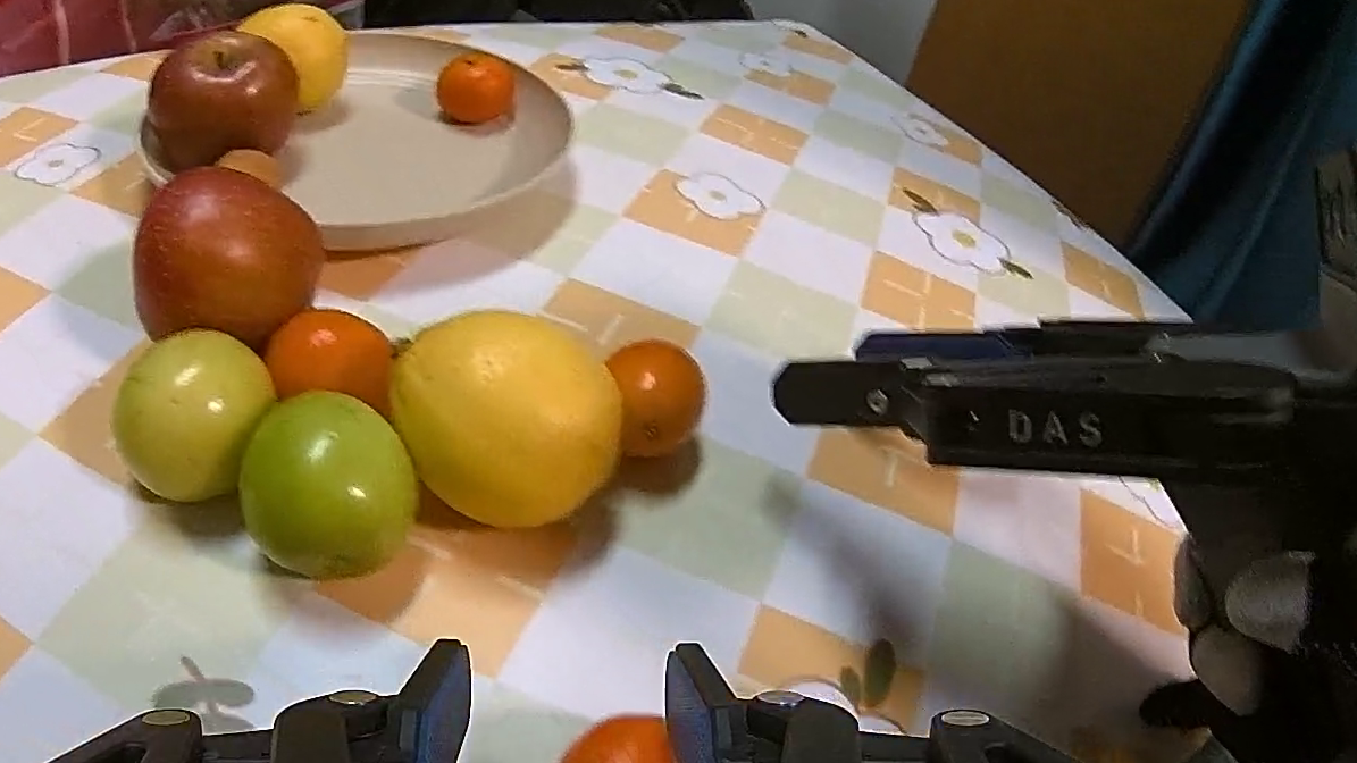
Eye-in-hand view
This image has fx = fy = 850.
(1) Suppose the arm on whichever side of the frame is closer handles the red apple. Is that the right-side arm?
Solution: No
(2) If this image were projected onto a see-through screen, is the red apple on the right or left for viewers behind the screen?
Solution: Right
